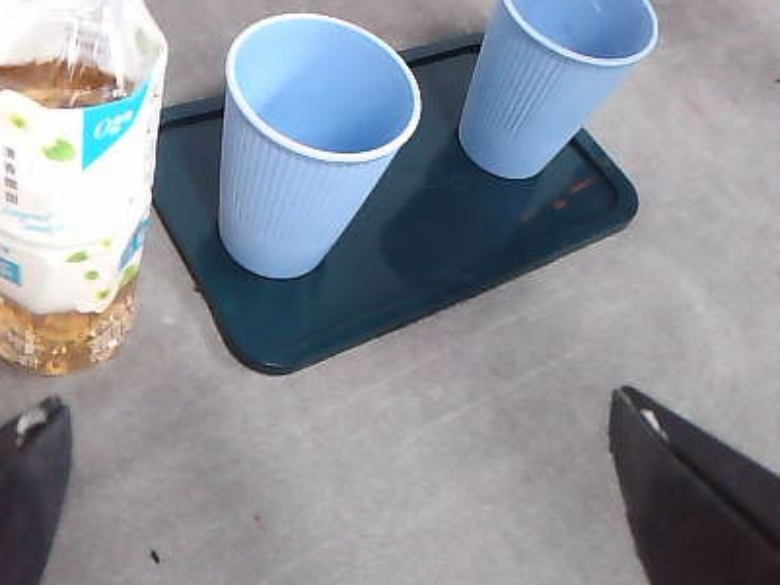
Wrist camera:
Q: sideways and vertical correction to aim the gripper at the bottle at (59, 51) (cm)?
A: 8.1 cm left / 2.5 cm up
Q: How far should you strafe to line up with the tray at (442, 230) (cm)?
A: 5.2 cm right
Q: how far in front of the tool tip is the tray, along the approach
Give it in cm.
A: 33.6 cm
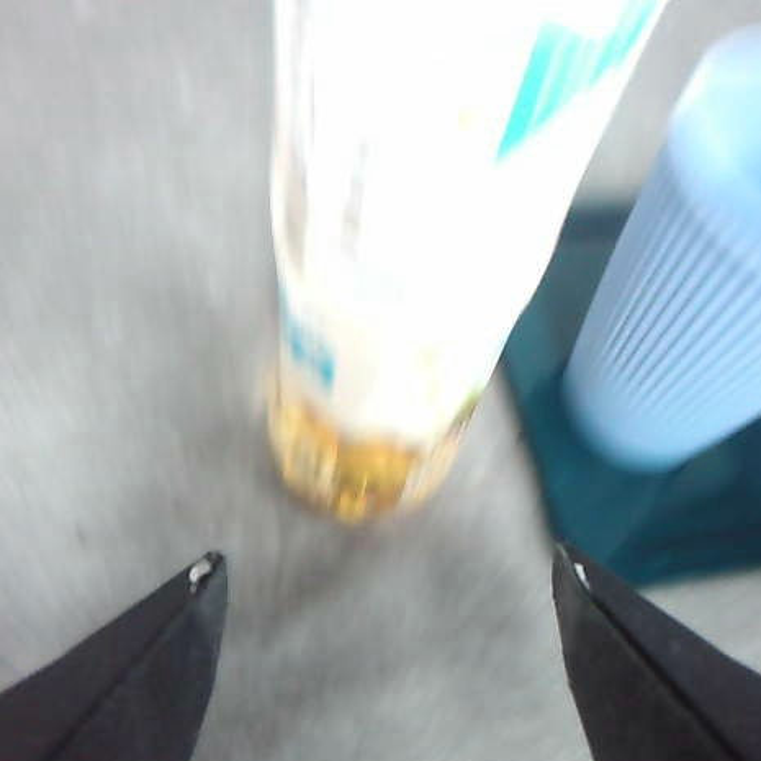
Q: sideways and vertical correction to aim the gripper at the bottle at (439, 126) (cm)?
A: 0.6 cm right / 6.9 cm up
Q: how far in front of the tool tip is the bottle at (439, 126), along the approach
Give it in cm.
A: 1.0 cm
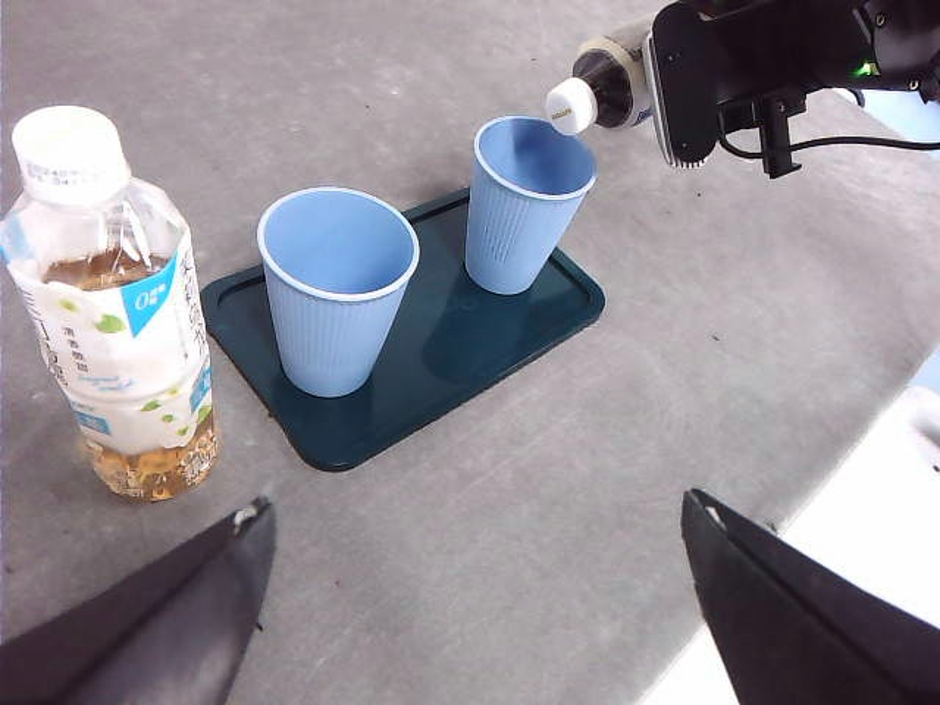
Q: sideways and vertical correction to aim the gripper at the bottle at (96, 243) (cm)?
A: 13.4 cm left / 2.6 cm up
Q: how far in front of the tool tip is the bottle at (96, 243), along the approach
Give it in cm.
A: 12.6 cm
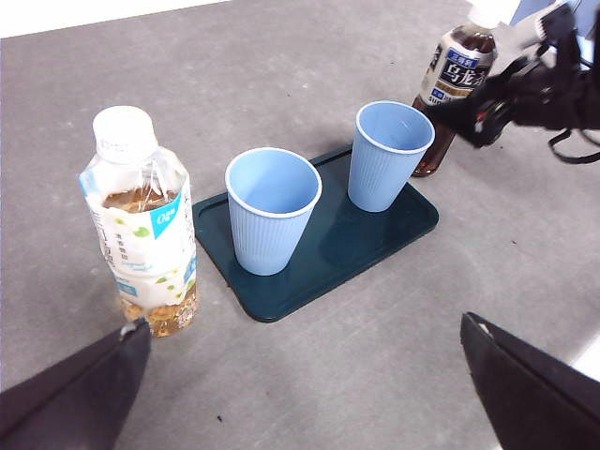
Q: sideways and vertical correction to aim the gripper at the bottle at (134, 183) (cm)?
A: 10.3 cm left / 0.6 cm up
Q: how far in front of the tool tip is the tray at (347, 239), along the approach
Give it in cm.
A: 33.6 cm
